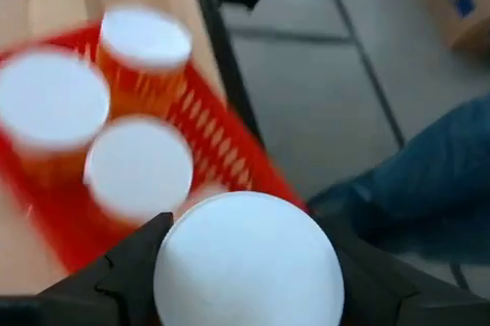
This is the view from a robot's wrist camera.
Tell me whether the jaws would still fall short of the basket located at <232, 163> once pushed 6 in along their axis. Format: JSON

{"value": false}

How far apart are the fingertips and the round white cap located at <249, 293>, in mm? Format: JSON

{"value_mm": 35}

